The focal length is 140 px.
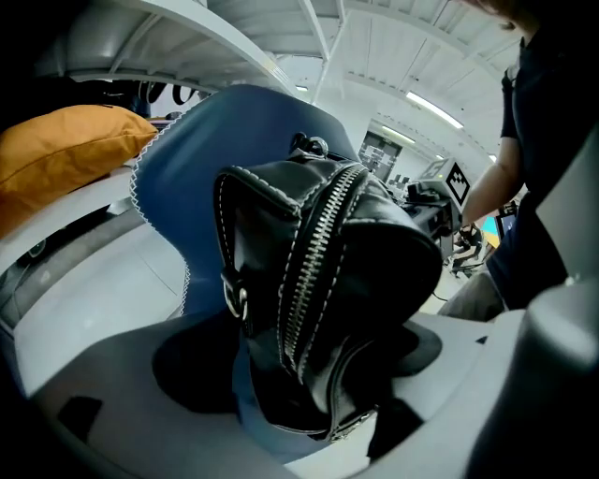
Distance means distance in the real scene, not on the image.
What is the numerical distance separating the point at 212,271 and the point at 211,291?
0.05m

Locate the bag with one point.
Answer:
(328,280)

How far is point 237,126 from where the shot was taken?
7.04 inches

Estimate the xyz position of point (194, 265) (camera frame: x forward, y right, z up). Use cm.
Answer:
(26.1, -23.0, -5.7)

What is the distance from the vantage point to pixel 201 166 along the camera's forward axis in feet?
0.55

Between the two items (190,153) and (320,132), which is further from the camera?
(320,132)

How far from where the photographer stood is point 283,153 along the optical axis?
23.8 centimetres

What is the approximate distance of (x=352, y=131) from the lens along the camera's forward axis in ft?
13.39

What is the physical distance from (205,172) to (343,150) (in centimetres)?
27.9

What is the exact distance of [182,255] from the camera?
240 millimetres

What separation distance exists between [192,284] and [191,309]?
0.06 metres

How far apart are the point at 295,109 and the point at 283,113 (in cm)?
2.8

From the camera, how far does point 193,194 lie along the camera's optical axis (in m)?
0.17

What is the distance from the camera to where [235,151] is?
0.19 meters

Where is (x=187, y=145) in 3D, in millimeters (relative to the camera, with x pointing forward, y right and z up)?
(143, -157, 130)

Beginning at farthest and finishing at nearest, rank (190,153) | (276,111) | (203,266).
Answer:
(203,266) > (276,111) > (190,153)

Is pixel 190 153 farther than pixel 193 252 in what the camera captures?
No

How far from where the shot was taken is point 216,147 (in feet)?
0.56
